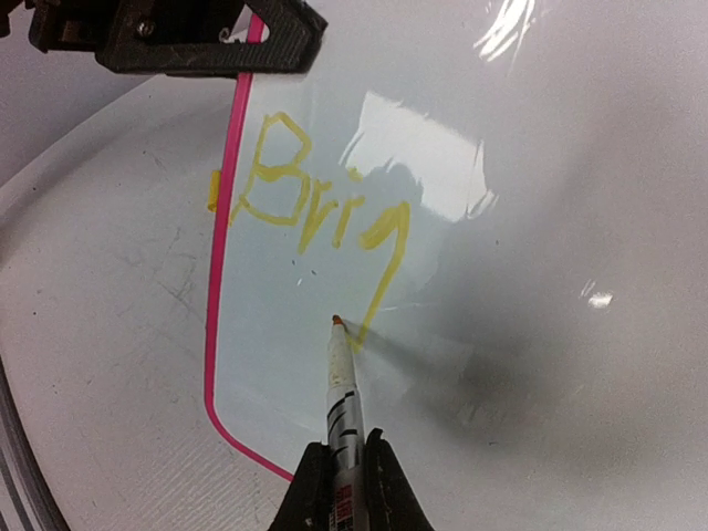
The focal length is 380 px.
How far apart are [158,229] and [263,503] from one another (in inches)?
9.59

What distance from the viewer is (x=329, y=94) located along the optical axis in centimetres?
11.2

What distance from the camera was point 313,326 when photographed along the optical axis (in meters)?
0.141

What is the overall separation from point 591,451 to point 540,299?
6.6 centimetres

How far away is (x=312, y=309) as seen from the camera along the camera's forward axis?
13.9 centimetres

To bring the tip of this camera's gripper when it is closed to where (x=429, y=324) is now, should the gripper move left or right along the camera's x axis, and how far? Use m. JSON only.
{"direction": "right", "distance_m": 0.025}

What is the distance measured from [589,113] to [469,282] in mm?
61

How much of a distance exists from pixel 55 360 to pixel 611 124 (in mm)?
374

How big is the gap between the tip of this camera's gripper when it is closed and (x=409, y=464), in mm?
64

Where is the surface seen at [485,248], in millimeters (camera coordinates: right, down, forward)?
(41, -5, 107)

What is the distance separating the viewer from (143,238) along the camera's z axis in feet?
1.017

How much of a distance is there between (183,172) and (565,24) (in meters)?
0.357

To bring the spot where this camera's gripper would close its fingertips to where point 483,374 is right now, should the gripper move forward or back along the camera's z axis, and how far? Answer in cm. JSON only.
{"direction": "forward", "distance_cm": 2.4}

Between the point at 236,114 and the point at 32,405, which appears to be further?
the point at 32,405

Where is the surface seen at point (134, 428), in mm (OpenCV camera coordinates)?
(-147, 112, 220)

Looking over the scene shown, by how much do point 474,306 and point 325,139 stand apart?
0.070 metres

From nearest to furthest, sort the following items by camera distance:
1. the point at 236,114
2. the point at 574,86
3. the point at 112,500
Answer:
the point at 574,86 < the point at 236,114 < the point at 112,500

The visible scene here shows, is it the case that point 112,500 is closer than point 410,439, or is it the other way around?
point 410,439

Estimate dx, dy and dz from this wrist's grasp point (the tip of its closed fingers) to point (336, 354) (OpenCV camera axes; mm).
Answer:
(-5, -23, 28)

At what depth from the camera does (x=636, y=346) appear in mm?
93

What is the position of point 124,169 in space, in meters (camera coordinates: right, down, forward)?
(-0.246, -0.108, 0.365)

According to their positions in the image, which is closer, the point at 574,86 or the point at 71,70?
the point at 574,86

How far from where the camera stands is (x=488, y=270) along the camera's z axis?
0.108m

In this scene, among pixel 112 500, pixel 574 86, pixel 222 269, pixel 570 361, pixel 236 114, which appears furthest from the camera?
pixel 112 500

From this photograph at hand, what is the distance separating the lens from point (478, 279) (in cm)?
11.0

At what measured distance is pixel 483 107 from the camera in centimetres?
9.5

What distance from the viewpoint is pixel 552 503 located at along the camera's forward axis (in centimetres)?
12.2
